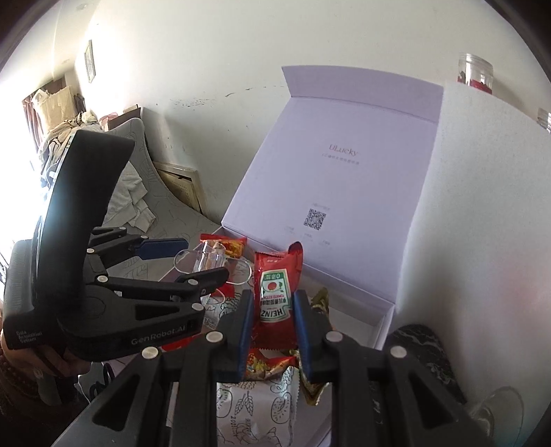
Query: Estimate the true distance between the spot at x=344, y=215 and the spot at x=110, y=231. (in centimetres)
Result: 23 centimetres
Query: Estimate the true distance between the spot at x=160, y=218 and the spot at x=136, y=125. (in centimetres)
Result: 40 centimetres
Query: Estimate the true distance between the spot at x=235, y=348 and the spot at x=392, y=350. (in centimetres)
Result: 6 centimetres
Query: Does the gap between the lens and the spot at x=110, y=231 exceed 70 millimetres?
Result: Yes
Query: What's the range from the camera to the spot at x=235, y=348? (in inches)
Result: 3 inches
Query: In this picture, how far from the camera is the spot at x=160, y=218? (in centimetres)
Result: 77 centimetres
